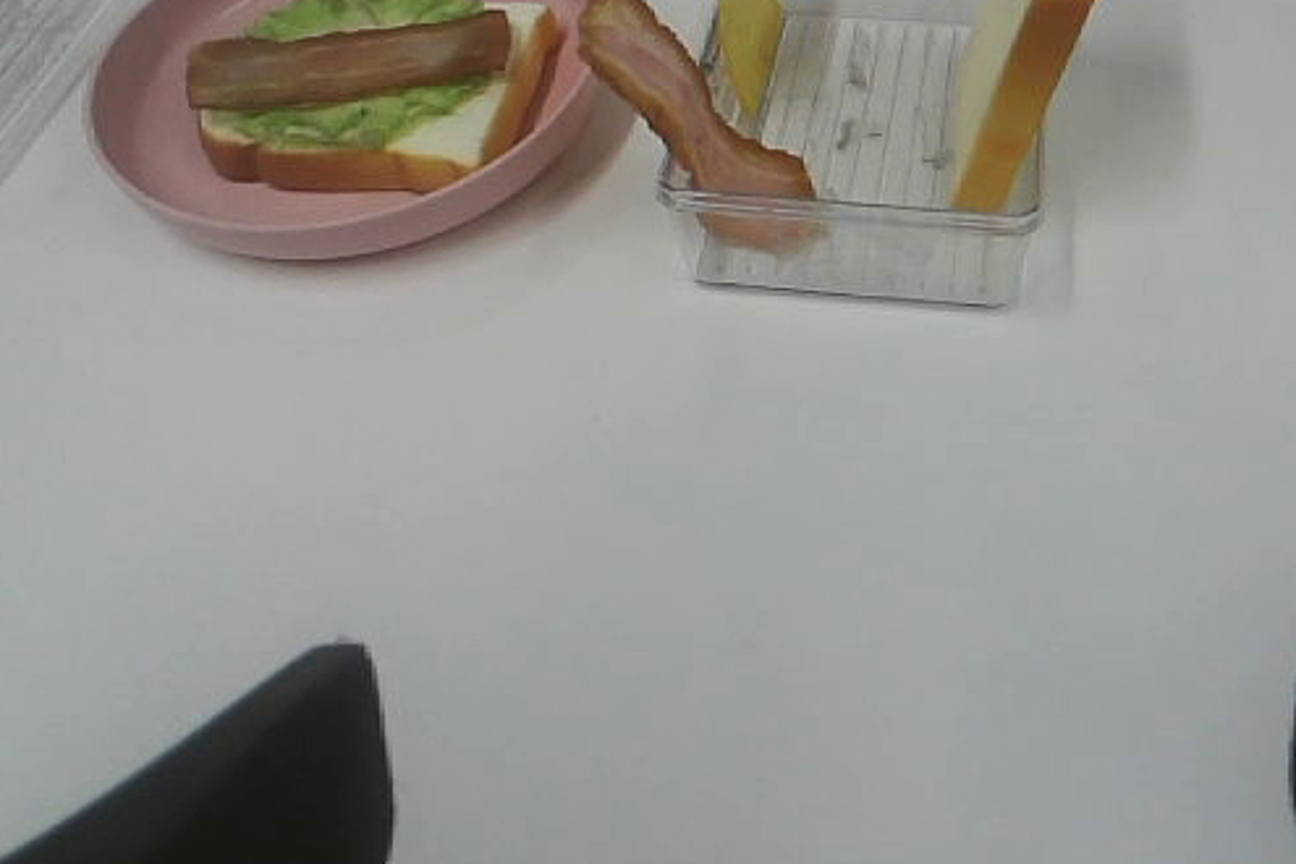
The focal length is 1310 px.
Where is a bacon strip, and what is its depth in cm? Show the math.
Location: (367, 61)
Endpoints: (186, 80), (508, 46)
Span in pixels = √((508 - 186)² + (80 - 46)²) = 324 px
Real span ≈ 12.3 cm
Distance from the camera = focal length · real span / span in pixels = 1310 · 12.3 / 324 = 49.7 cm
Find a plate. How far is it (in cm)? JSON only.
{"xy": [142, 126], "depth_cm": 52.7}
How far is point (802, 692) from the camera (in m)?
0.38
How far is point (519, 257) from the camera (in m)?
0.49
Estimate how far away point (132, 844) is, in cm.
8.4
